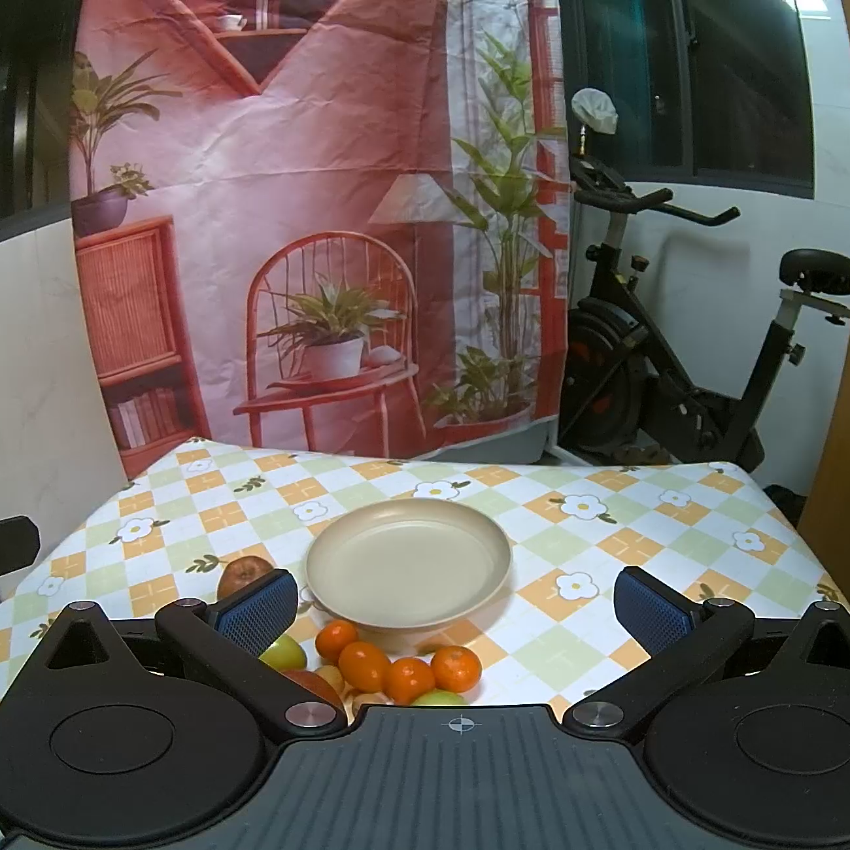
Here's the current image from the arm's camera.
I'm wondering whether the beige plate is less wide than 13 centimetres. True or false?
False
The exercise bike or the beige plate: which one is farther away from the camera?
The exercise bike
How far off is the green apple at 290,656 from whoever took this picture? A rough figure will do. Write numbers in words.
Thirty-three centimetres
